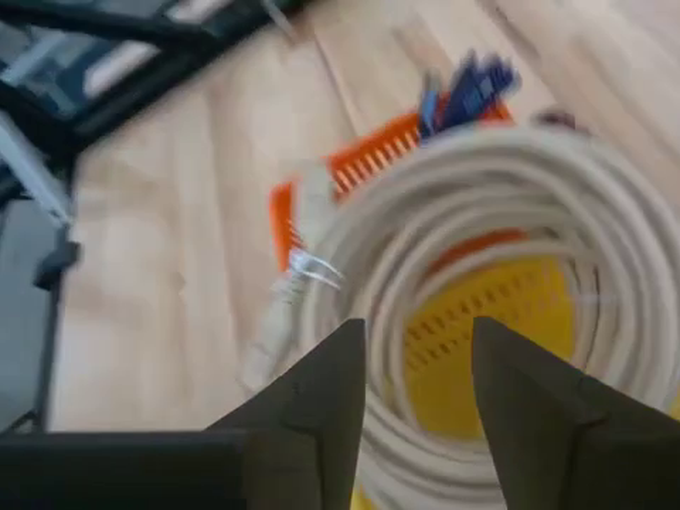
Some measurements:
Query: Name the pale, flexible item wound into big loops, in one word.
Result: Cable
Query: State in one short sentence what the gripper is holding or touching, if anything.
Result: The gripper's jaws are open and don't appear to be holding anything.
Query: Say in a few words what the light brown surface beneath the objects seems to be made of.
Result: Light-coloured wood
Query: does the coil at pixel (x=524, y=269) sit further than 11 cm away from the lens
Result: yes
